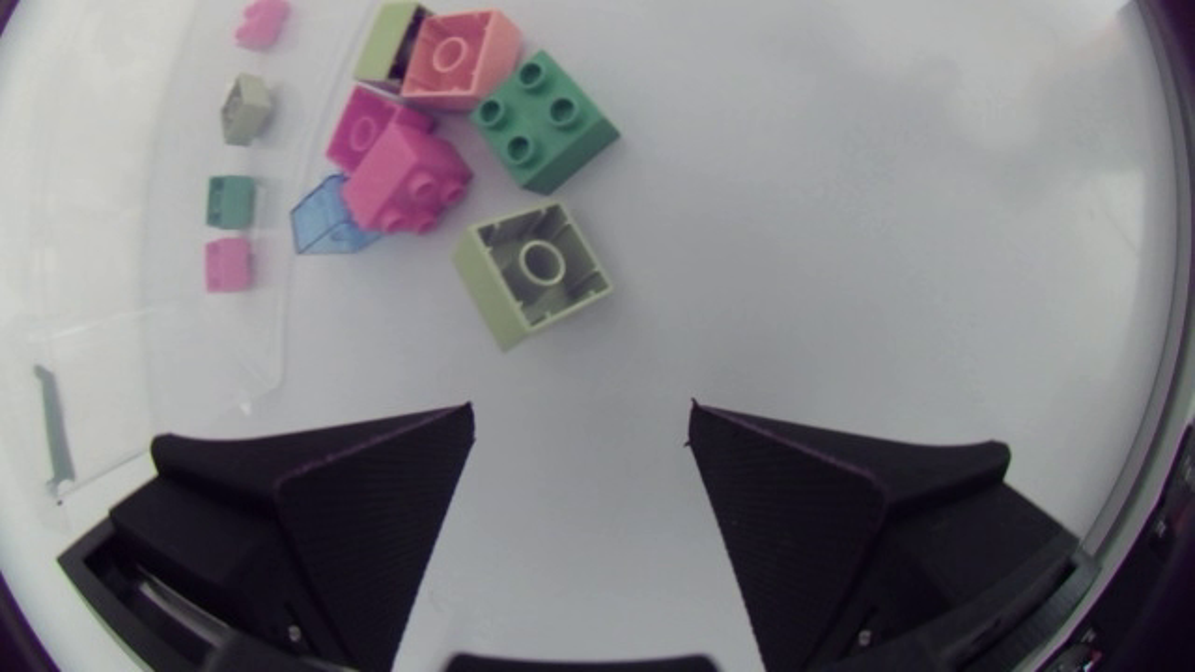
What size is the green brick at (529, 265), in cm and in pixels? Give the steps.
True span ≈ 3.5 cm
Endpoints: (473, 296), (581, 237)
Span in pixels = √((581 − 473)² + (296 − 237)²) = 123 px
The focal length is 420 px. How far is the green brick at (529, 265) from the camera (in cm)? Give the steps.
Depth = focal length × true span / span in pixels = 420 × 3.5 / 123 = 12.0 cm
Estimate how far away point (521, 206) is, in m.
0.136
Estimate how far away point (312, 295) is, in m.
0.179
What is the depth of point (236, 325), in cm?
21.5
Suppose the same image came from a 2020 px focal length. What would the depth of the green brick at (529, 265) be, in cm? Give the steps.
Depth = focal length × true span / span in pixels = 2020 × 3.5 / 123 = 57.5 cm
